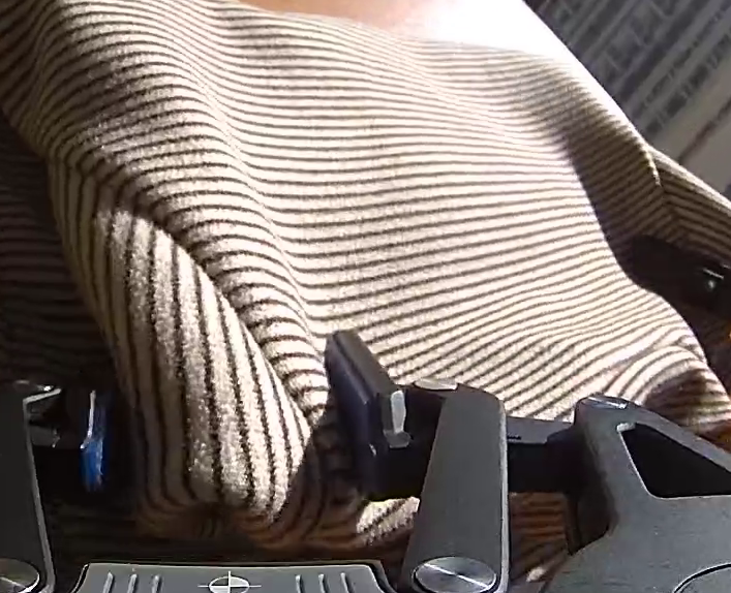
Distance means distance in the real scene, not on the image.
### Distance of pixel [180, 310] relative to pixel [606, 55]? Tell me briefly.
About 1460 mm, straight-line.

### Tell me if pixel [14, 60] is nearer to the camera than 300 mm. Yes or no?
Yes.

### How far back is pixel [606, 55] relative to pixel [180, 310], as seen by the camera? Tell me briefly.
That's about 1294 mm.

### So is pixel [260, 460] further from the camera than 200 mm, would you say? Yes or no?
No.

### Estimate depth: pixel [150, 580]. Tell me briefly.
I'd estimate 66 mm.

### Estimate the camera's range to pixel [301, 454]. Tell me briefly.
That's 119 mm.

